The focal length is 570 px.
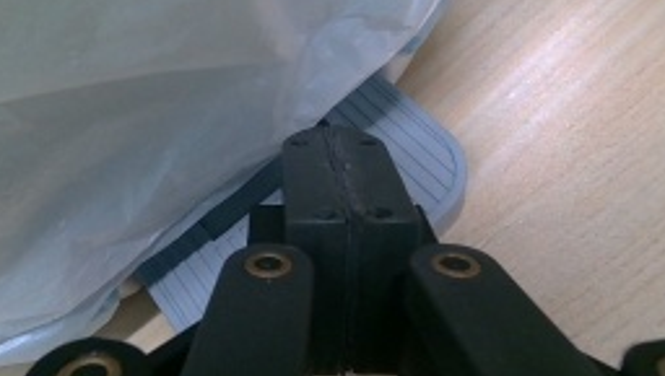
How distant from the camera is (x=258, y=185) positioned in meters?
0.104

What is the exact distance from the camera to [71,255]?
8.7 cm

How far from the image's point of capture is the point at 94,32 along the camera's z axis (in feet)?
0.177

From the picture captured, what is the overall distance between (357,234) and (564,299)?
51 mm

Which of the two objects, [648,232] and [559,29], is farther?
[559,29]

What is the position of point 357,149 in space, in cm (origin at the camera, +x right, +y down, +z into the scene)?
(0.4, -0.7, 9.7)

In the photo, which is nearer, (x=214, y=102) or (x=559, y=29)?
(x=214, y=102)

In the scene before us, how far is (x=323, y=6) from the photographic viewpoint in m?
0.092

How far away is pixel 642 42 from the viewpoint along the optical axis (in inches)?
5.05

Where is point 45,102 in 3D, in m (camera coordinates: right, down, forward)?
(-0.033, -0.010, 0.062)

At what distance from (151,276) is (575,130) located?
9.2 cm

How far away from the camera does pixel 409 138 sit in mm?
116

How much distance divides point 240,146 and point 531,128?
6.5 centimetres

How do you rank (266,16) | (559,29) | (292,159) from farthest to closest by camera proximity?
(559,29)
(292,159)
(266,16)

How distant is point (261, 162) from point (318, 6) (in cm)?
2.8

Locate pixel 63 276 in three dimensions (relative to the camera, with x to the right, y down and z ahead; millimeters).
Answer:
(-44, 14, 89)

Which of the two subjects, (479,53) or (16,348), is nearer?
(16,348)

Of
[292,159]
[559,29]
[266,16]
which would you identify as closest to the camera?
[266,16]

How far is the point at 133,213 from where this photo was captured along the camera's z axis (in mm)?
90

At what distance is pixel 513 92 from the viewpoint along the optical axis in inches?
5.12

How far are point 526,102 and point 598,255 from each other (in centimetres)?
3.8

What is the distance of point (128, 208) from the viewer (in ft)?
0.288

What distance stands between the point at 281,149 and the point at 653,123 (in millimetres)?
77
